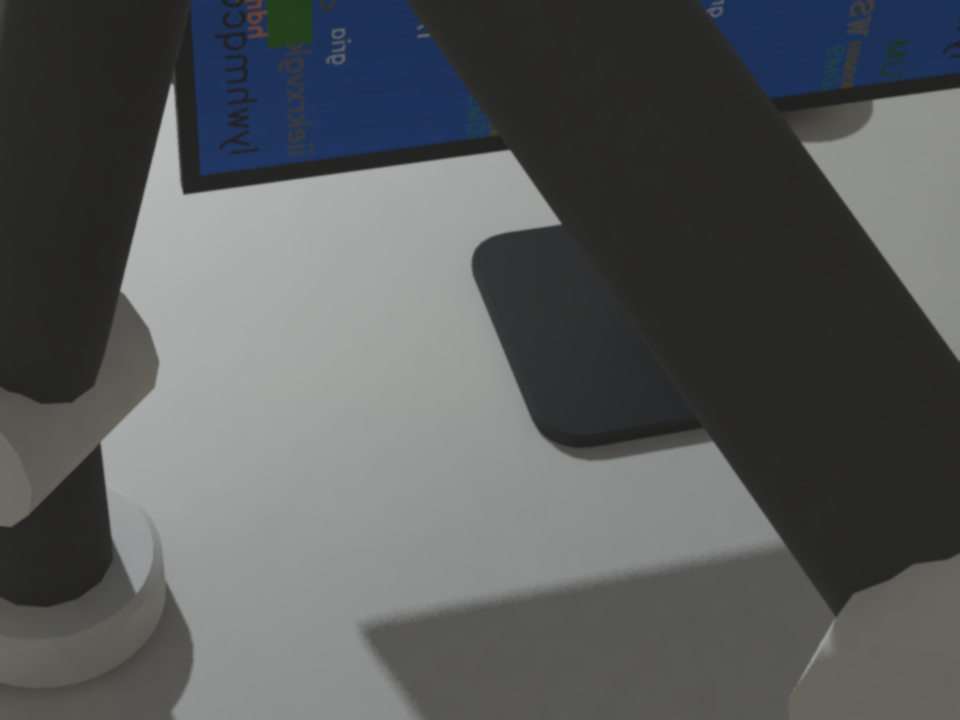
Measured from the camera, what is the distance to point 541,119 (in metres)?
0.529

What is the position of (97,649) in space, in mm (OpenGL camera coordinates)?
(-177, -134, -959)

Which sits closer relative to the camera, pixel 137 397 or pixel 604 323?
pixel 137 397

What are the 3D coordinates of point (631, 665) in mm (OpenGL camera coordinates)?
(73, -146, -996)

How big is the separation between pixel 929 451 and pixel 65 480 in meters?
0.501

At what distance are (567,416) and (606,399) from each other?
0.083 feet

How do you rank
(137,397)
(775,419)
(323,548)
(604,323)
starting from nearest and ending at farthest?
1. (775,419)
2. (137,397)
3. (323,548)
4. (604,323)

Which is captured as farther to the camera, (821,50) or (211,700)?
(821,50)

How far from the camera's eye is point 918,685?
48.3 cm

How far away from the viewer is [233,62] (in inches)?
37.87

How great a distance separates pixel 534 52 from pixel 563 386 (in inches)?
23.56

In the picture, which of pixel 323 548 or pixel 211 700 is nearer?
pixel 211 700

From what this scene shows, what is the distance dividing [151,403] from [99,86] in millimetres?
408

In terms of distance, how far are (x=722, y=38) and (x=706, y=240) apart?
0.194 feet

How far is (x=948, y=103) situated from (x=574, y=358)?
0.359 m

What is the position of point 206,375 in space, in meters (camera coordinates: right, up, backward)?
(-0.148, -0.008, -1.123)

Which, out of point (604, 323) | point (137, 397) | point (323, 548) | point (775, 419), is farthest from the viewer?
point (604, 323)

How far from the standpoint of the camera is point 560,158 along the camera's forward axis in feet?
1.736

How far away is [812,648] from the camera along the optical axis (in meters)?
1.008

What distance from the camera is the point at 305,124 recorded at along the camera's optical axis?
998mm

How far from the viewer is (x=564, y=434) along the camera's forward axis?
1091 millimetres

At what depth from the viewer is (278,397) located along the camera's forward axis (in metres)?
1.113

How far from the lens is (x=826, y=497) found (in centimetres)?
50.8
